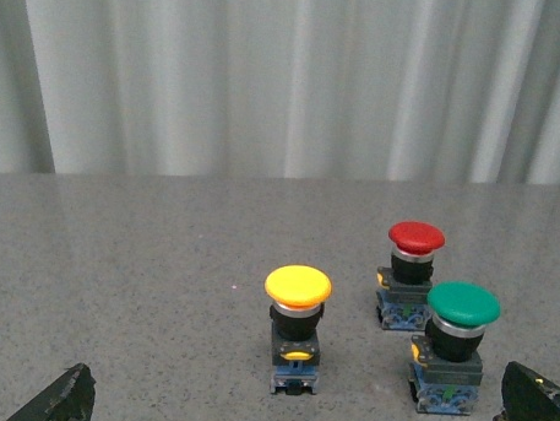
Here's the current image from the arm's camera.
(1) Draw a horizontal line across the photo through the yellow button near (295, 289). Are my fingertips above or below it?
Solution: below
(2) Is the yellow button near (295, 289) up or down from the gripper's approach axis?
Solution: down
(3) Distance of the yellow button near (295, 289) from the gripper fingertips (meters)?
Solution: 0.186
